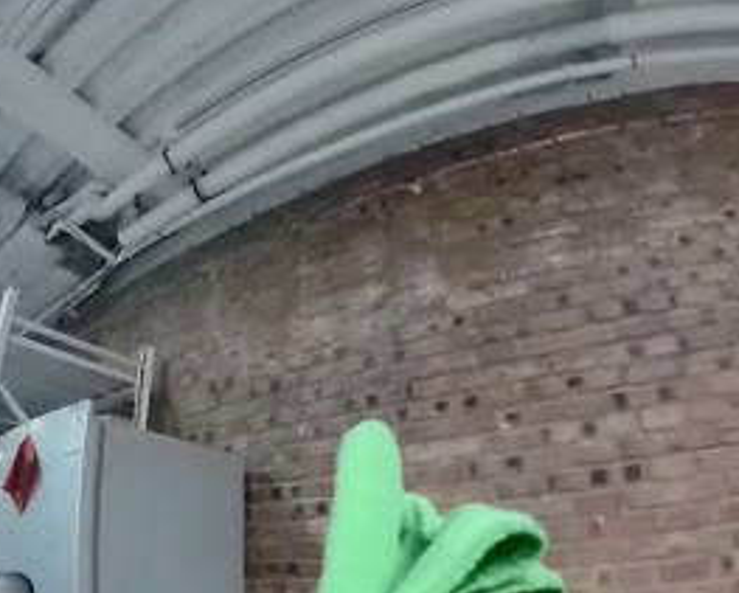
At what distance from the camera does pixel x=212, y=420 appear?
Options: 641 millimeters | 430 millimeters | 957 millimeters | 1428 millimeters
1428 millimeters
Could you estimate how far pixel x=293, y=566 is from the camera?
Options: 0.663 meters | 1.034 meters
1.034 meters
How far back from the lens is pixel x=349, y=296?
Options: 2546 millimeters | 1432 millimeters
1432 millimeters
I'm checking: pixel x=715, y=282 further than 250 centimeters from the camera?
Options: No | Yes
No
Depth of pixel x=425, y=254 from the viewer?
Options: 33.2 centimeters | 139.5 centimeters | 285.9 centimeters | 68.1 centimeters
139.5 centimeters
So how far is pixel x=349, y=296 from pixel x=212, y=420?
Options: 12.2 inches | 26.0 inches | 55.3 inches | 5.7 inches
26.0 inches
